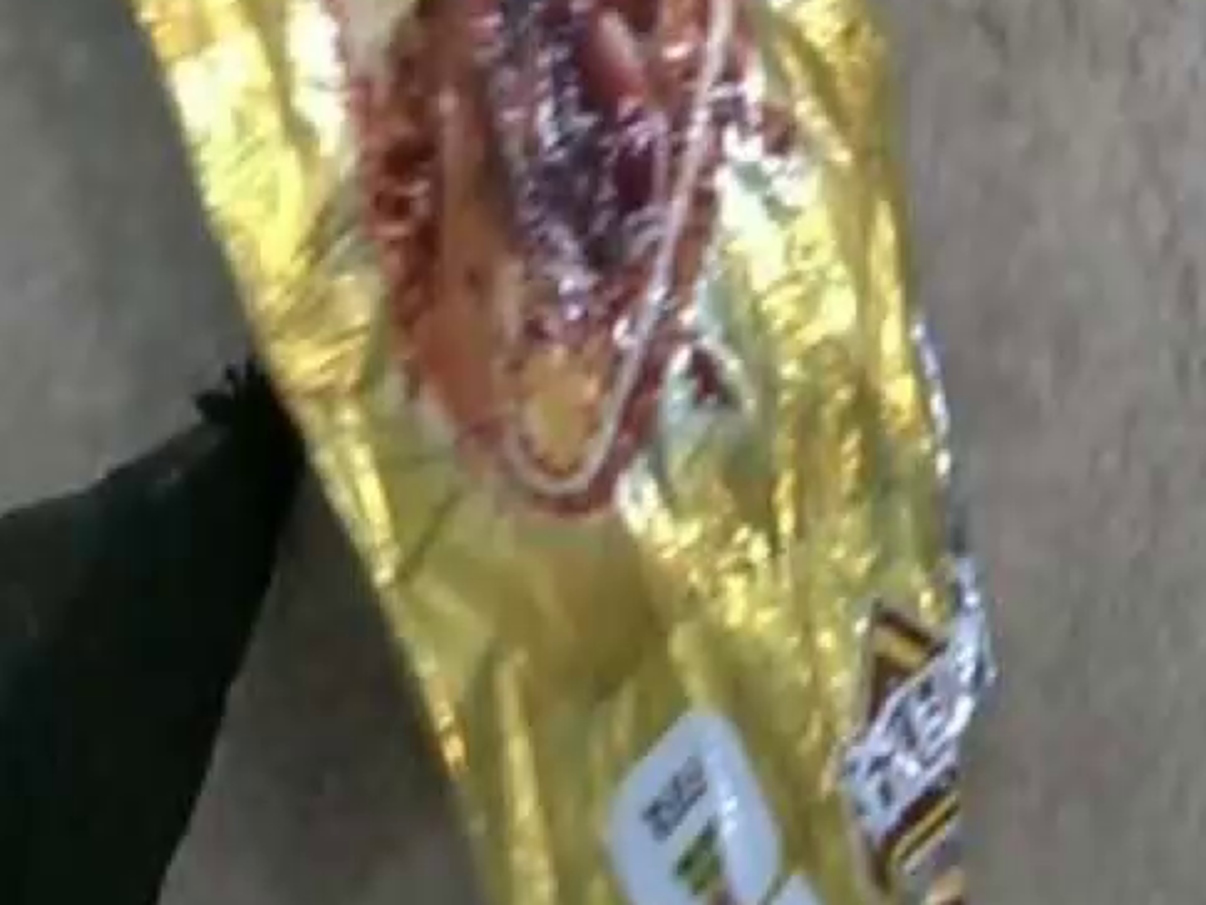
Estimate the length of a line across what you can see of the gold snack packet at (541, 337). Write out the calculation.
Physical size ≈ 5.8 cm
Opposite edges: (291, 406), (901, 238)
Apparent size = √((901 − 291)² + (406 − 238)²) = 633 px
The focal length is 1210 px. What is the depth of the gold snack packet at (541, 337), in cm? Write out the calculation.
Distance from the camera = focal length × physical size / apparent size = 1210 × 5.8 / 633 = 11.1 cm
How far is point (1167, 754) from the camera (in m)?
0.145
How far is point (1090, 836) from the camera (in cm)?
14.1
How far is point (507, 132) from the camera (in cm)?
10.4
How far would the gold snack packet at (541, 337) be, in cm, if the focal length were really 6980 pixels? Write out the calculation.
Distance from the camera = focal length × physical size / apparent size = 6980 × 5.8 / 633 = 64.0 cm
